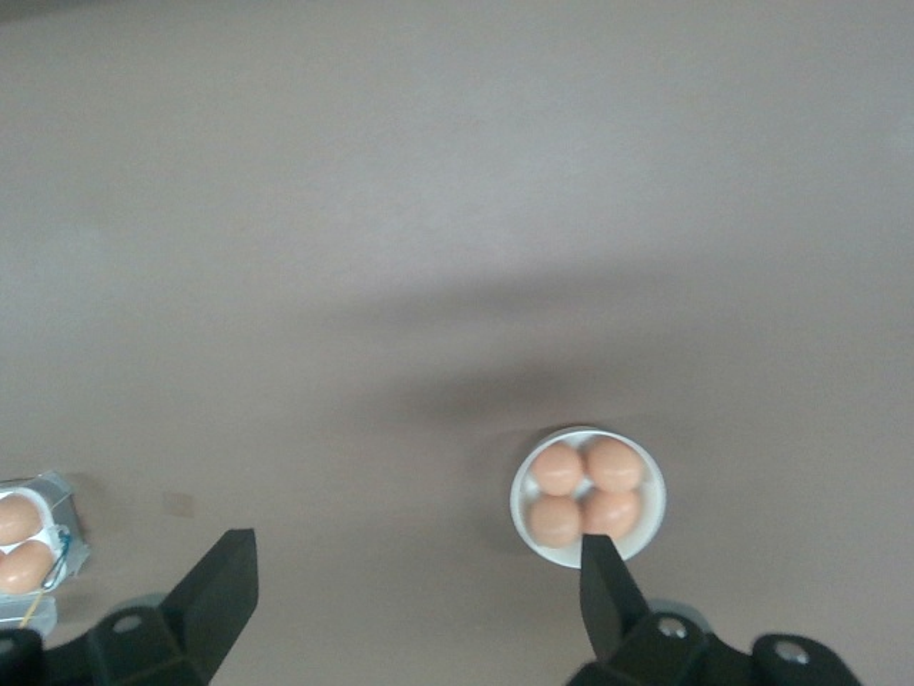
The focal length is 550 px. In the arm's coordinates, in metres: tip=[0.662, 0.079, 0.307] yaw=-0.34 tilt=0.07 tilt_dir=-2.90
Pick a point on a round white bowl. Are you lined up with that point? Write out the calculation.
Round white bowl: pixel (650, 528)
Where the gripper would land: (466, 359)
Error right in the image ~ 0.148 m
Error up in the image ~ -0.131 m
Image right, in the arm's axes = (cos(yaw), sin(yaw)) = (cos(-0.34), sin(-0.34)) = (0.943, -0.333)
Image up, in the arm's axes = (-sin(yaw), cos(yaw)) = (0.333, 0.943)
Move = error right * image right + error up * image up = 0.148 * (0.943, -0.333) + (-0.131) * (0.333, 0.943) = (0.096, -0.173) m
New position = tip + move = (0.662, 0.079) + (0.096, -0.173) = (0.758, -0.094) m
Distance to move = sqrt(0.096**2 + (-0.173)**2) = 0.198 m
Lined up (within 0.02 m)? 0.198 >= 0.02, so no
